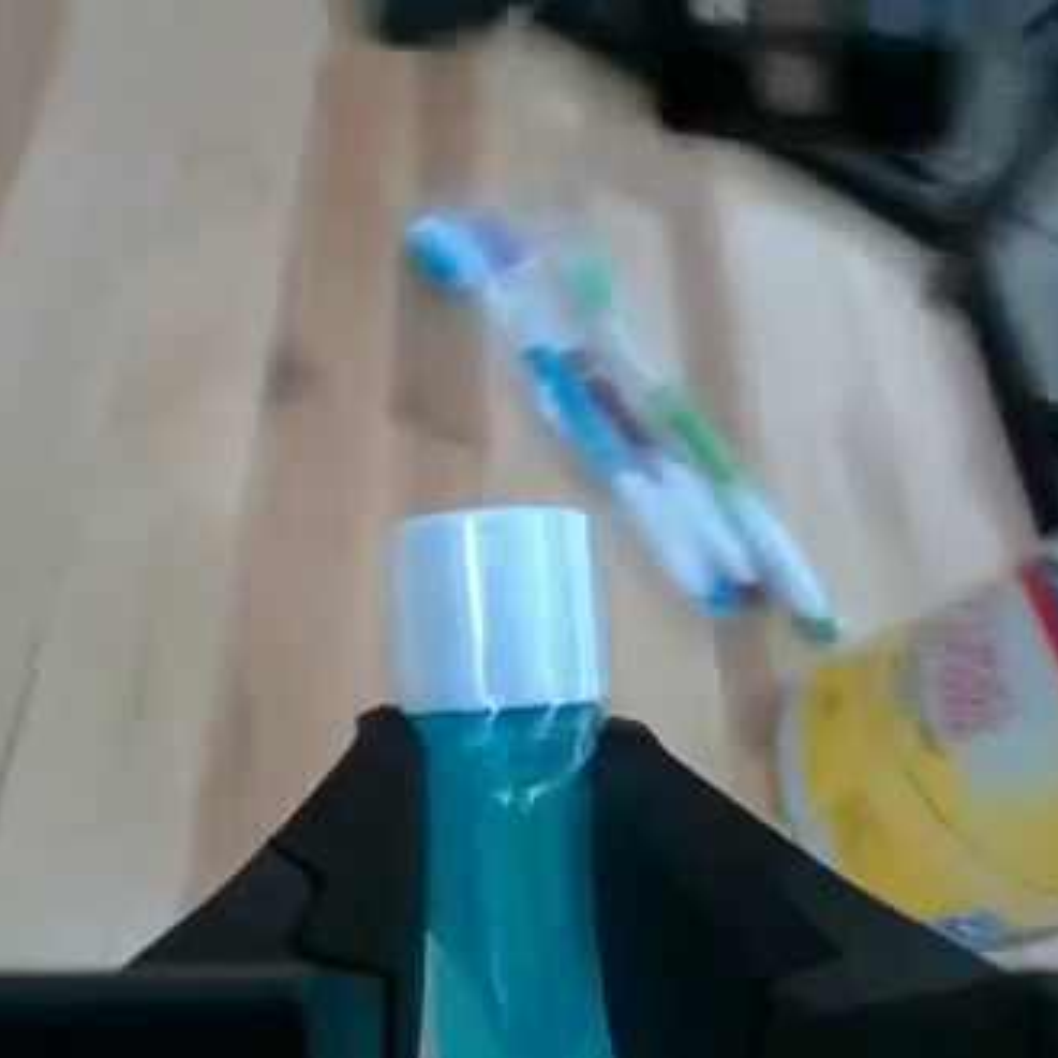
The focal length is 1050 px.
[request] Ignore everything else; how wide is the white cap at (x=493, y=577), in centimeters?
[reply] 2.0
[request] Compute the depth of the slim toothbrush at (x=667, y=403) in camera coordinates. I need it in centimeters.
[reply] 41.2
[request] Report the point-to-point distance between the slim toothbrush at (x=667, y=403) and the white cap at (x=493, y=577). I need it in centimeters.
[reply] 33.4
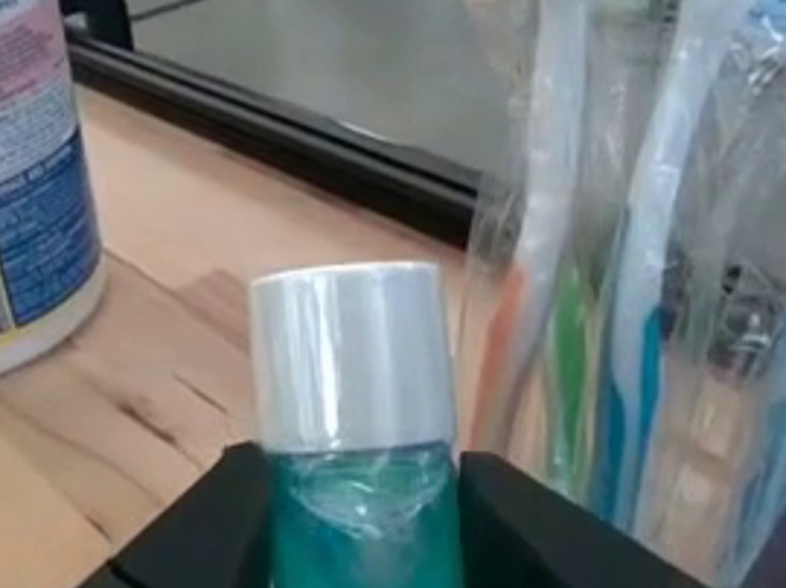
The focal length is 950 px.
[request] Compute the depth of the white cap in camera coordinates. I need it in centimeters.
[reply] 10.1
